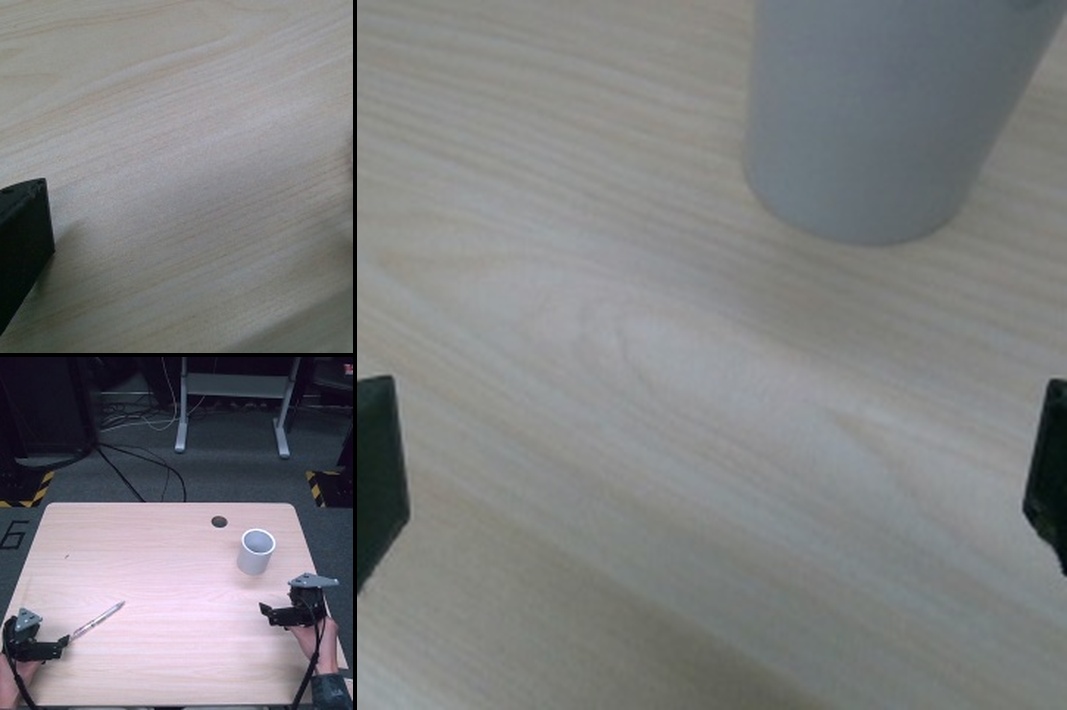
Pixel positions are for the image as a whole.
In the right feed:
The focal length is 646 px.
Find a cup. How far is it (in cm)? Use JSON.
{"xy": [881, 111], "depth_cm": 17.5}
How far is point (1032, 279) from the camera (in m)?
0.21
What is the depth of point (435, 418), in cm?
18.9
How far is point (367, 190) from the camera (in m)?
0.24
